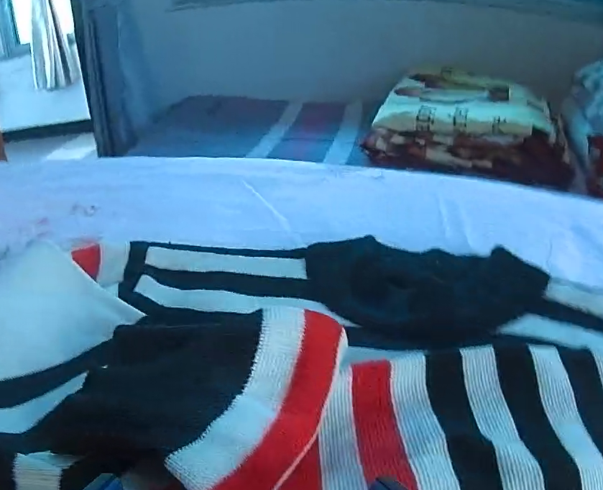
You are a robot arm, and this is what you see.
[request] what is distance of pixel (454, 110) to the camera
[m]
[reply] 1.267 m.
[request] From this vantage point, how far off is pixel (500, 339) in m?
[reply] 0.282 m.
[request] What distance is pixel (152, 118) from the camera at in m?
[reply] 2.001 m.
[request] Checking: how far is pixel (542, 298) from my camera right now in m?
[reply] 0.312 m.
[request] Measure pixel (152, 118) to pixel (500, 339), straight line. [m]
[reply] 1.928 m.
